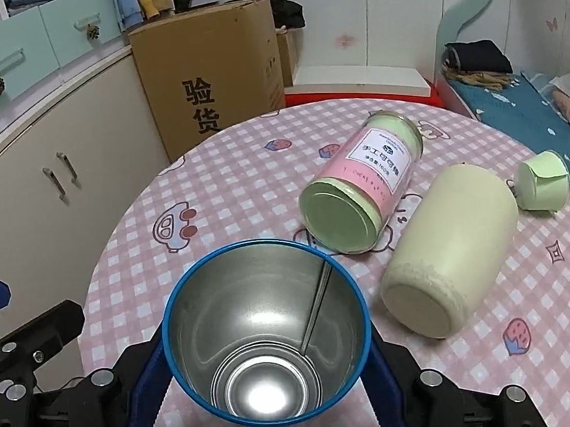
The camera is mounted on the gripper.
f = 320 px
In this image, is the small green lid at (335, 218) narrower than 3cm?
No.

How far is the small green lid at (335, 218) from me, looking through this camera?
Close to 22.8cm.

